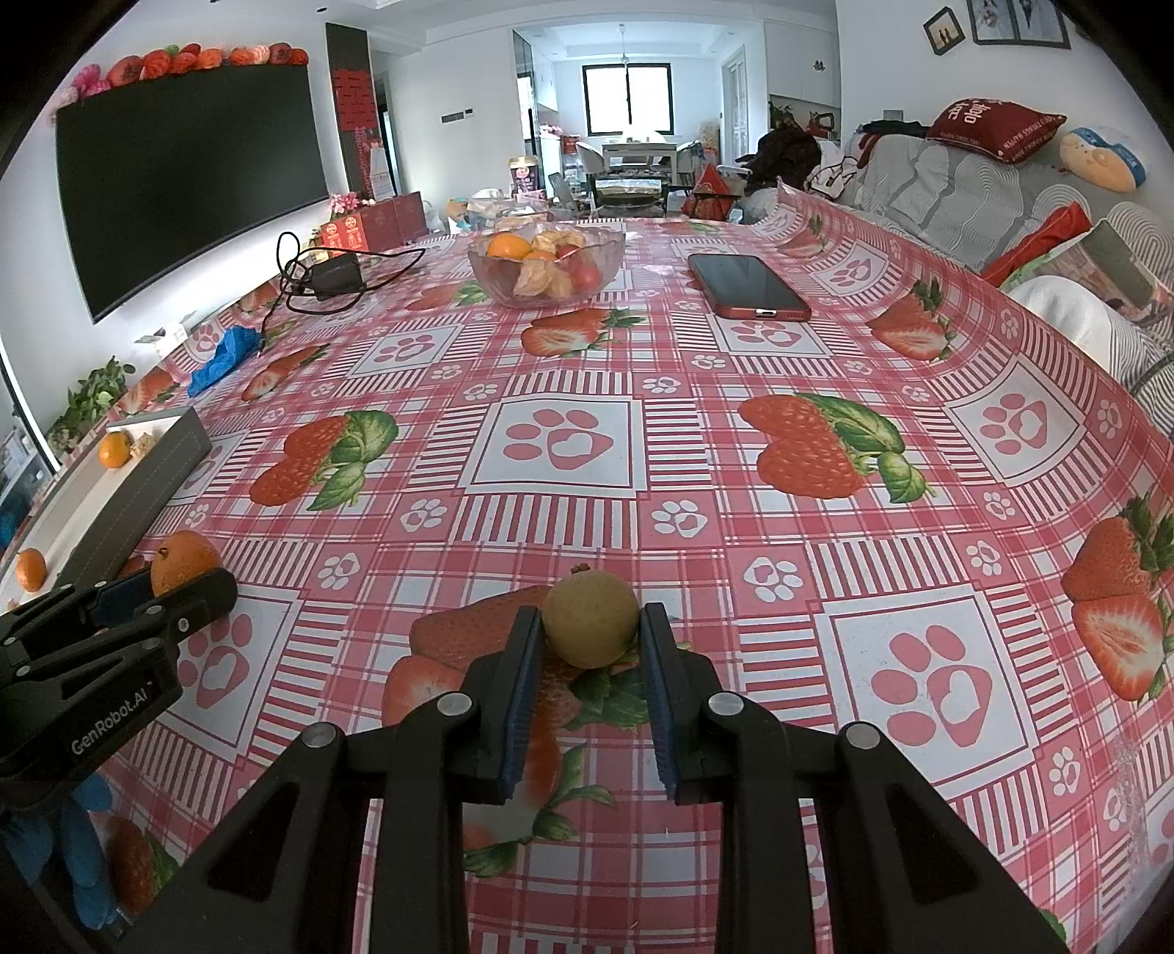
- If you scatter-plot the objects' pixel coordinates on matplotlib's default y-up axes without inverting them, which of the small tan-green round fruit at [588, 610] or the dark phone is plotted lower?
- the dark phone
- Suppose the small tan-green round fruit at [588, 610] and the dark phone were aligned directly in front of the lens, one behind the other. Which would be hidden, the dark phone or the small tan-green round fruit at [588, 610]?
- the dark phone
- Would the camera flash's light be weaker by the time it reached the dark phone than at the small tan-green round fruit at [588, 610]?
- yes
